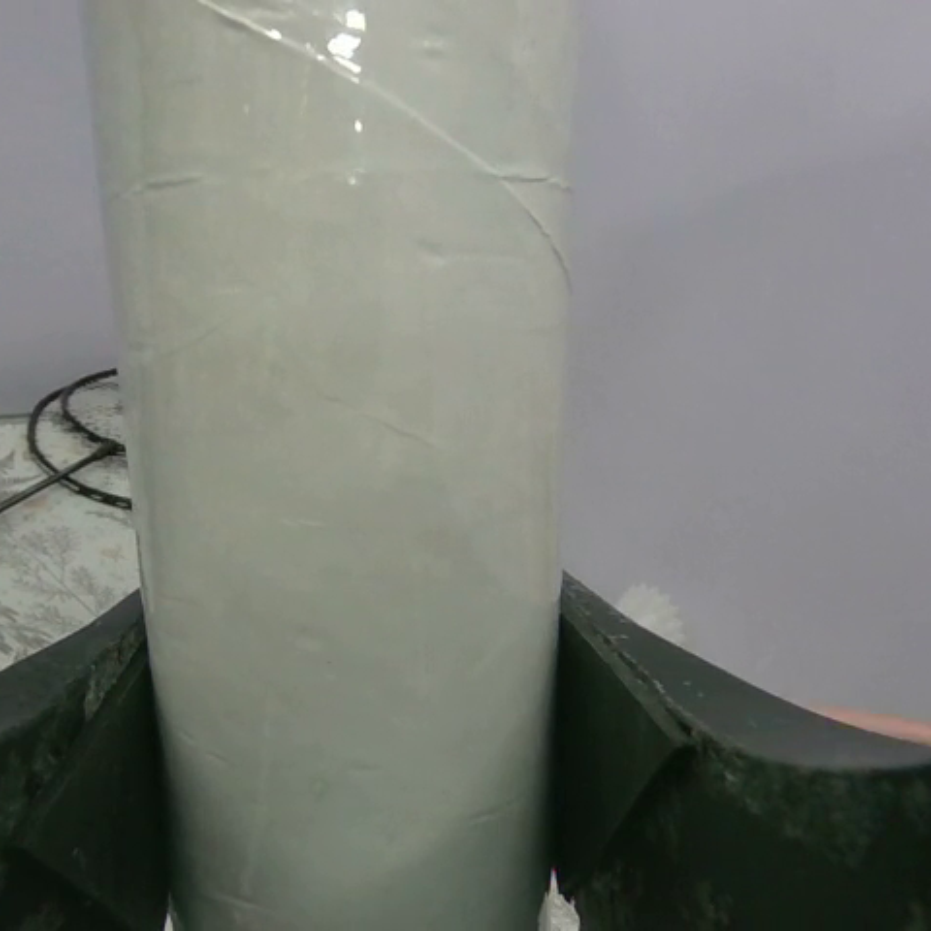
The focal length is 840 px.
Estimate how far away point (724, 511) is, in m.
0.661
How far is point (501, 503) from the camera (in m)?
0.096
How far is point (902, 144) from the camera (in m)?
0.549
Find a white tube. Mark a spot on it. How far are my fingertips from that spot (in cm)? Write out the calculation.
Where the fingertips would meet: pixel (362, 578), depth ≈ 14.9 cm
White tube: pixel (332, 134), depth ≈ 8.2 cm
Forward = object depth - fingertip depth = 8.2 - 14.9 = -6.7 cm
Right of the fingertips ≈ -0.3 cm
Down from the fingertips ≈ -5.2 cm
Total distance = √(forward² + right² + down²) = √((-6.7)² + (-0.3)² + (-5.2)²) = 8.5 cm
